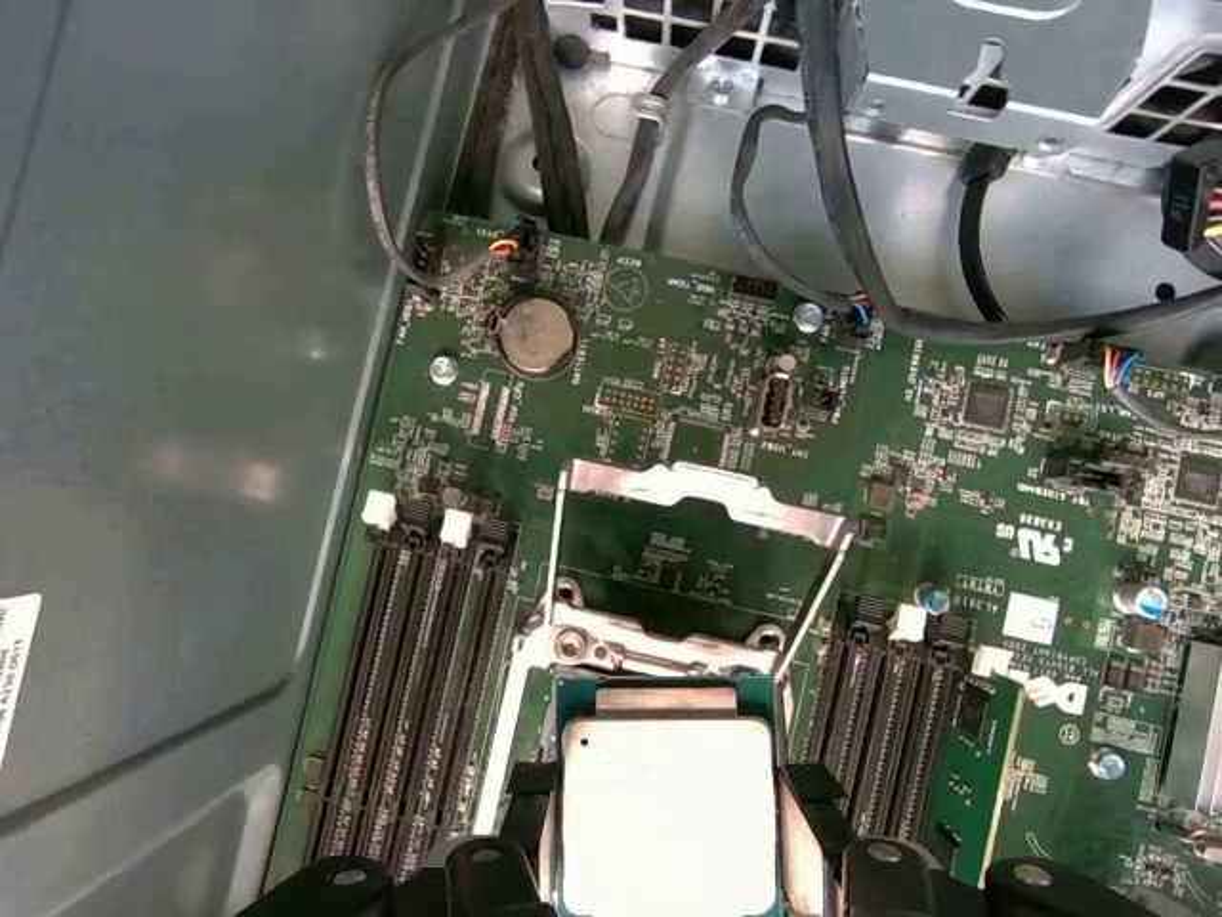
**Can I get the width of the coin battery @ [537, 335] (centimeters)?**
2.2 centimeters

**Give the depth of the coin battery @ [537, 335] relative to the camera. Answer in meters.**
0.202 meters

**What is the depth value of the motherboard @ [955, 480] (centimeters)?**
20.1 centimeters

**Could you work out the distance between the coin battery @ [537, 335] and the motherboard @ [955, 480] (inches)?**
4.7 inches

